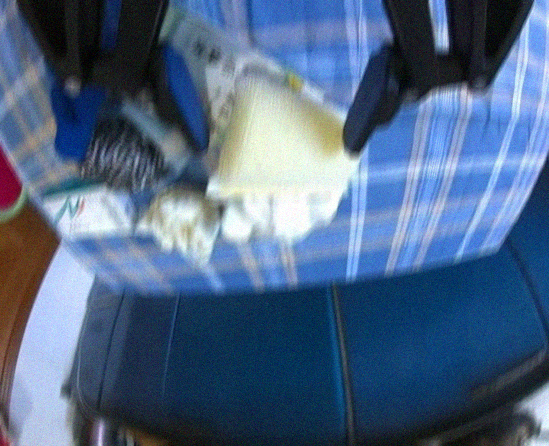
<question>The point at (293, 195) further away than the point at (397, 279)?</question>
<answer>nope</answer>
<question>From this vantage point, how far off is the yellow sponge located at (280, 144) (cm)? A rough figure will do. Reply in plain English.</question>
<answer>It's roughly 12 cm from the lens.</answer>
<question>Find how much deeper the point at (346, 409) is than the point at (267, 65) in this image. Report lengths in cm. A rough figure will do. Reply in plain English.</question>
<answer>Looks like 24 cm.</answer>
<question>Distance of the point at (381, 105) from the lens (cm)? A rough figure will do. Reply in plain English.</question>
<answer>Close to 8 cm.</answer>
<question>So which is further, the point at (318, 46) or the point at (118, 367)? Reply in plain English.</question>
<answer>The point at (118, 367) is further away.</answer>
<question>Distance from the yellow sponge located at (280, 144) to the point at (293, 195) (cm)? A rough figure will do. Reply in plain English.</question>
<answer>Estimated: 4 cm.</answer>
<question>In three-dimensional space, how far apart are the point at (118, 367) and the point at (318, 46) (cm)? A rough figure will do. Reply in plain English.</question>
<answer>roughly 98 cm</answer>
